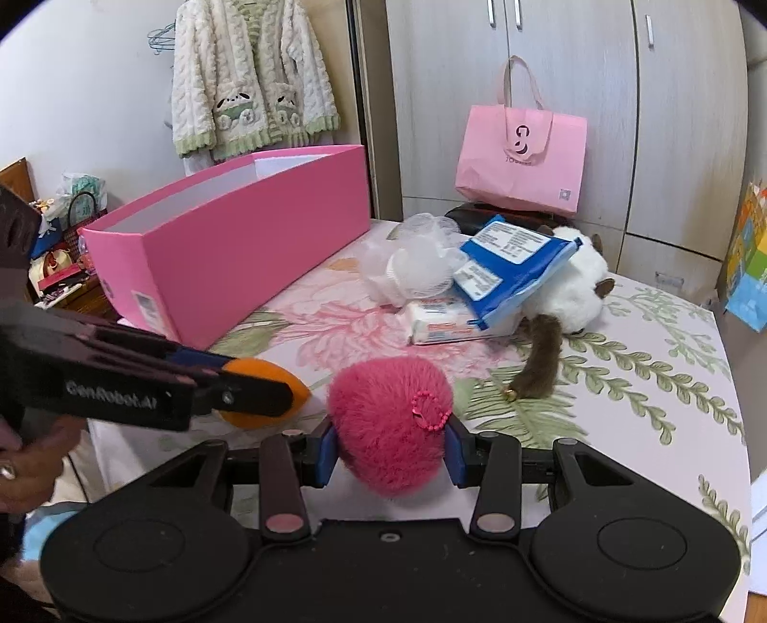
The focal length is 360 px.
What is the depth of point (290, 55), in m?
0.853
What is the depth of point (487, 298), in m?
0.218
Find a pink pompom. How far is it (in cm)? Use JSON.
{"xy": [389, 409], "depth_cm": 12.4}
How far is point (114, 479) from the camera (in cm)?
16.4
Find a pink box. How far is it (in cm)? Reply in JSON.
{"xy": [185, 260], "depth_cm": 22.6}
